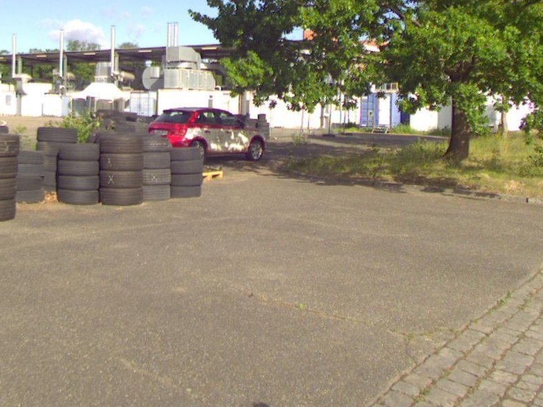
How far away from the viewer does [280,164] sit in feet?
58.5

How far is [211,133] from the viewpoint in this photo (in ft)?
58.3

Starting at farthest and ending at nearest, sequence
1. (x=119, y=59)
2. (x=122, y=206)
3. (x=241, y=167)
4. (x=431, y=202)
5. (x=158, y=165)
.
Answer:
(x=119, y=59)
(x=241, y=167)
(x=431, y=202)
(x=158, y=165)
(x=122, y=206)

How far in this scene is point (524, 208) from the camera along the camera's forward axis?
11.6 meters

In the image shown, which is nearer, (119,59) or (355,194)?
(355,194)

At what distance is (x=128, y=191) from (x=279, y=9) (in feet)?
21.7

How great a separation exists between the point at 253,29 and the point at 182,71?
1778 inches

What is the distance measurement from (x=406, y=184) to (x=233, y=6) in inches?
211

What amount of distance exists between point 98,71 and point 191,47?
44.1 feet

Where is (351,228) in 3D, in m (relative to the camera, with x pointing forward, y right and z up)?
(8.67, 0.95, -0.28)

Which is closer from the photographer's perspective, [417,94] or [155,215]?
[155,215]

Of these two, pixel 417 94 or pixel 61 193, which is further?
pixel 417 94

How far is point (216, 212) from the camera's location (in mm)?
9502

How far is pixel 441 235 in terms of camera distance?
859 centimetres

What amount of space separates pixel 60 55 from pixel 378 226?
66749 mm

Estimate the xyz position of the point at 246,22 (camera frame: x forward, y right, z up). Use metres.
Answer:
(15.05, -0.57, 3.88)

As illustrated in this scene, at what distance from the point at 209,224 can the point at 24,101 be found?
7228cm

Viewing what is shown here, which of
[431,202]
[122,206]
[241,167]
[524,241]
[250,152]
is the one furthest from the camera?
[250,152]

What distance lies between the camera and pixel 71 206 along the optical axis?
364 inches

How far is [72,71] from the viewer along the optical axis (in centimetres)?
7218

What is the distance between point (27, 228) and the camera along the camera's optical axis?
7.43m

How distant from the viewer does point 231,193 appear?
37.8 ft

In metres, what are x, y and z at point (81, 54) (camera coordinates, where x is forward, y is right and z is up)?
(73.99, -21.51, 16.10)
